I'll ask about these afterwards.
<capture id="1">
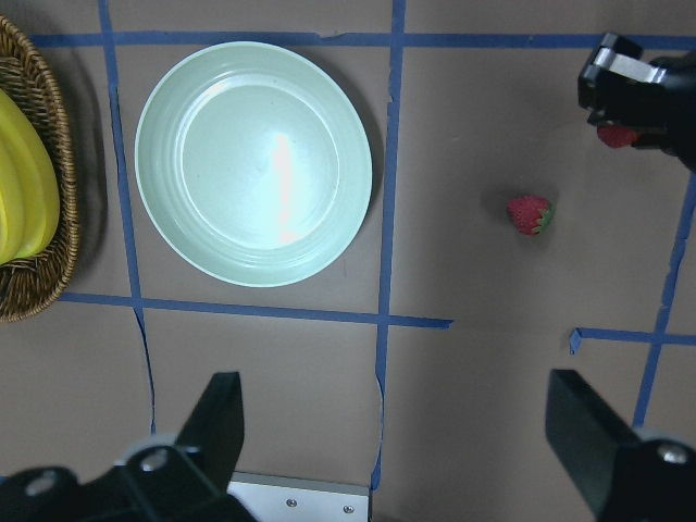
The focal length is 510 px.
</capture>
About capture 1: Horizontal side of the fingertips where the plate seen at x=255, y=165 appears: left
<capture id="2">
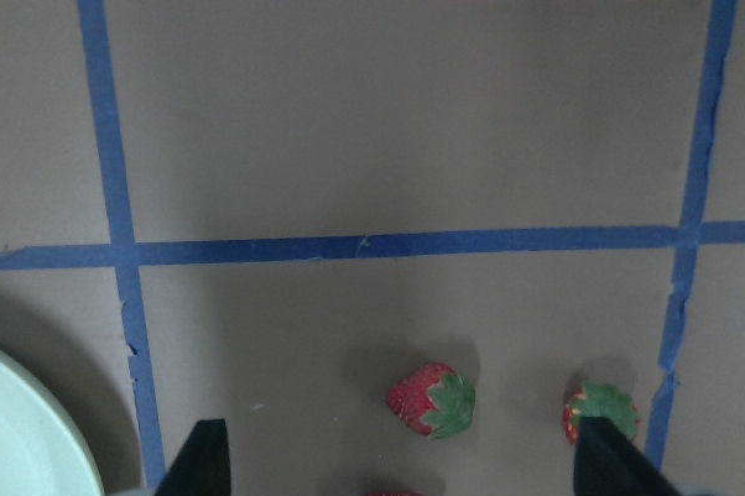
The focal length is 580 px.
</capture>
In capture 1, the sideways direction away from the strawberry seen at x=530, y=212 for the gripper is left.
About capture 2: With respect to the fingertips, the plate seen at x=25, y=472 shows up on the left side of the frame.
